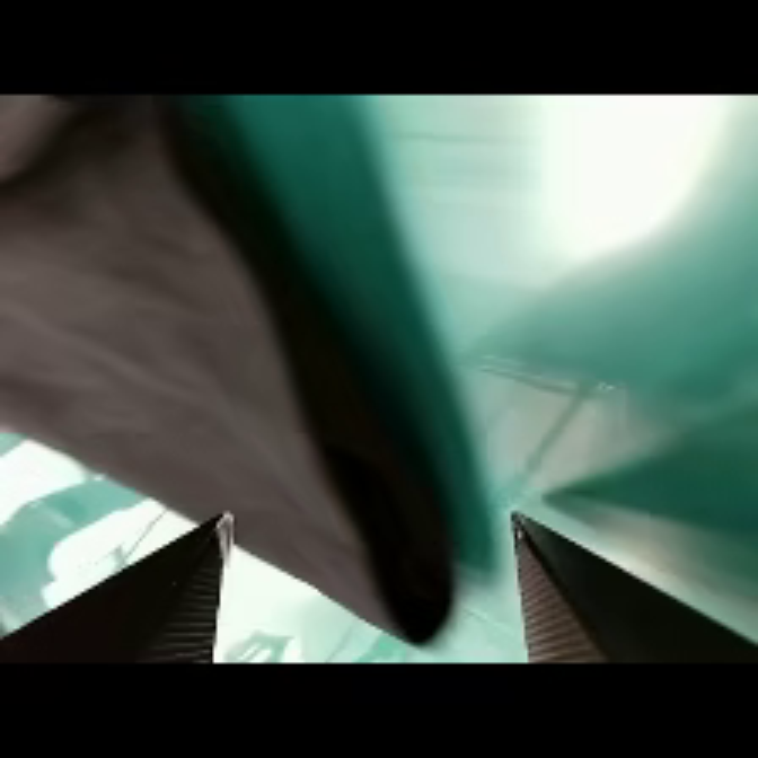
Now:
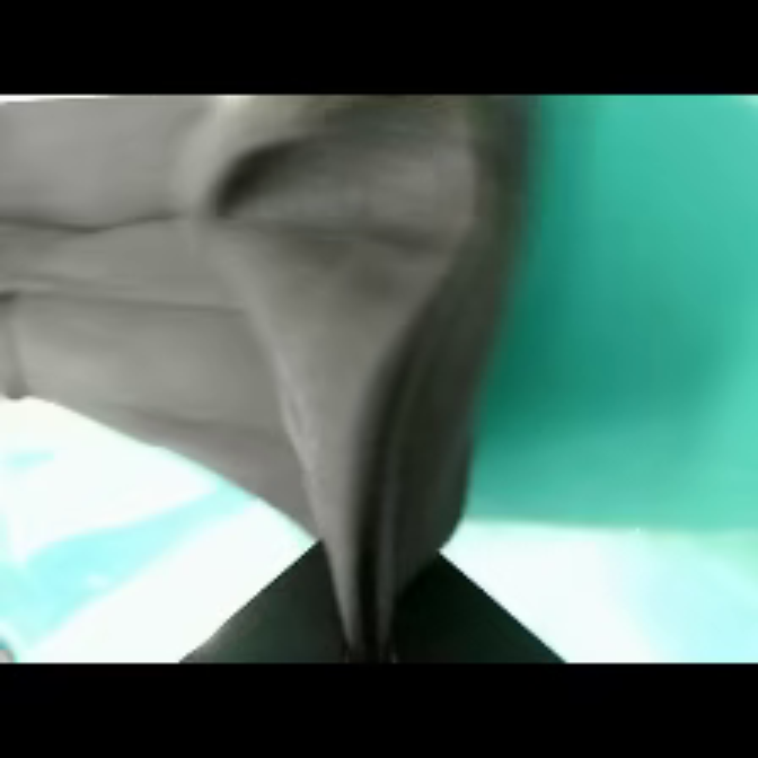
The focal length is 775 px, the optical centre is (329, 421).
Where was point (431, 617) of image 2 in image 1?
on the gripper
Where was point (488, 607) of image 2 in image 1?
on the gripper
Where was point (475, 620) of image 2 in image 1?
on the gripper
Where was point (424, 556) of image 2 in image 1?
on the gripper
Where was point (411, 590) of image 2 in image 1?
on the gripper
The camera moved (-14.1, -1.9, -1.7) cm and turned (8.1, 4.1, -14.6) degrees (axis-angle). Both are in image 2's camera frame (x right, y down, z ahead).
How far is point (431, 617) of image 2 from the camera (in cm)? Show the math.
Same point in image 1: it moves with the camera, so can't triangulate
Depth ≈ 11.5 cm
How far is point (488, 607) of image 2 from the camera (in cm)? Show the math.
Same point in image 1: it moves with the camera, so can't triangulate
Depth ≈ 11.9 cm
